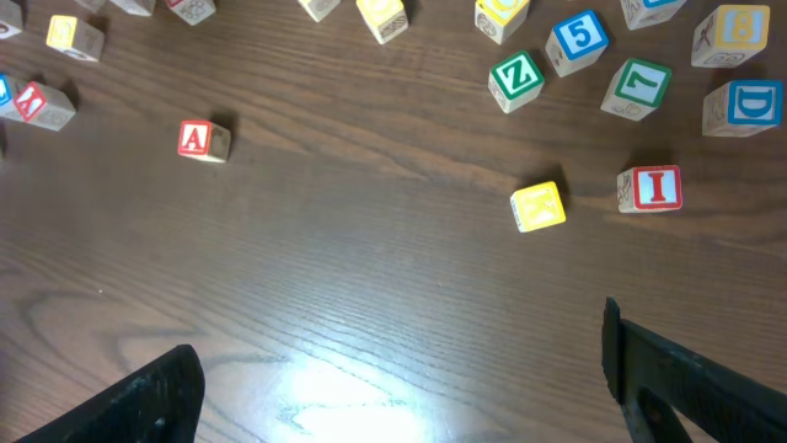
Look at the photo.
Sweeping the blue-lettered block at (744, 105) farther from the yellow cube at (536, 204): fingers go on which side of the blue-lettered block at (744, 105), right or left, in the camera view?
Left.

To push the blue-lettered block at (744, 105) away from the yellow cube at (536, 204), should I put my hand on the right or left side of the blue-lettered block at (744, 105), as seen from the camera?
Left.

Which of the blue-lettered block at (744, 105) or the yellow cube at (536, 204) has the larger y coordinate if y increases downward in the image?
The yellow cube.

